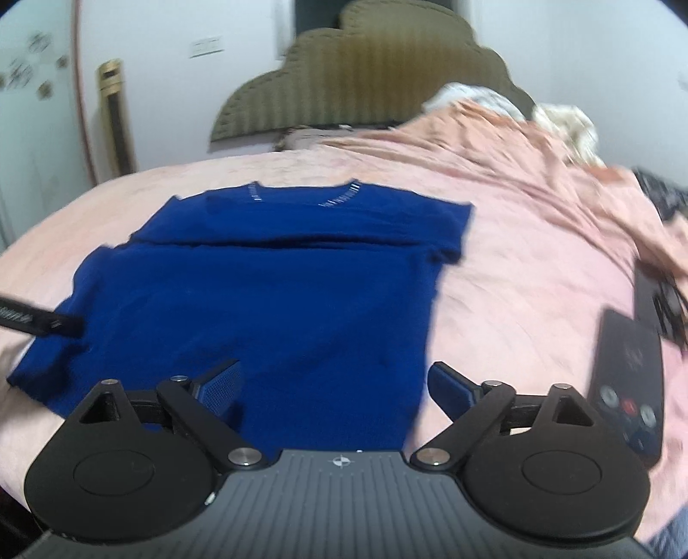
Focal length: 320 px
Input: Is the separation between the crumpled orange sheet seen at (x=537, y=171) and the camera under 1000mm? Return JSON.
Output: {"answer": true}
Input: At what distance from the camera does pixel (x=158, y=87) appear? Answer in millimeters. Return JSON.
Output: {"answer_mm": 1190}
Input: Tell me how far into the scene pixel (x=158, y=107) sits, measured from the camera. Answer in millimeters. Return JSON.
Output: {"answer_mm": 1247}
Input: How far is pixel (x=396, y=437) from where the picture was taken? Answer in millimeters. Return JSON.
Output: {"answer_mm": 153}
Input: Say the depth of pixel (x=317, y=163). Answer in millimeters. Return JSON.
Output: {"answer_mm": 674}
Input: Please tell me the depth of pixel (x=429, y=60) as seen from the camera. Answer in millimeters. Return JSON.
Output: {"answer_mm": 1385}
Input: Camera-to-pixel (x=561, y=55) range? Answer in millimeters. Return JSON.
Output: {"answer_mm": 1336}
